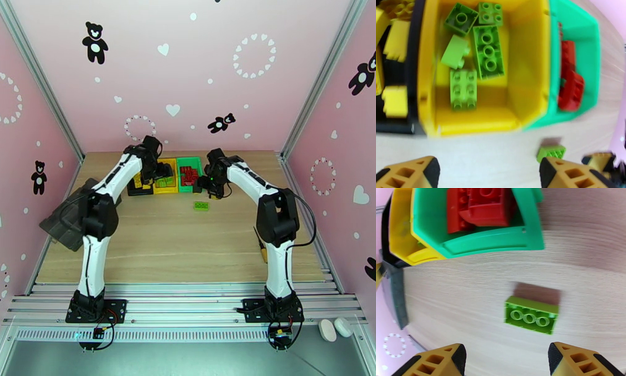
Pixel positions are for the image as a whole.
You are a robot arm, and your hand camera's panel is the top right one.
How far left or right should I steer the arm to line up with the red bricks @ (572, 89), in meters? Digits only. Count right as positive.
0.12

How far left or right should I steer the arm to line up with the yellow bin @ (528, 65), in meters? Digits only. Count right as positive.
0.04

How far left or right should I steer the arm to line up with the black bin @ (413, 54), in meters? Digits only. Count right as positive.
-0.06

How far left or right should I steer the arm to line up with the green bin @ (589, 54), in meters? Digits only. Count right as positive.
0.16

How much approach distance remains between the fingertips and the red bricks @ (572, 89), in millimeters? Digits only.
107

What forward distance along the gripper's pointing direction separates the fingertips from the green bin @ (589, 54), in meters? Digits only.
0.13

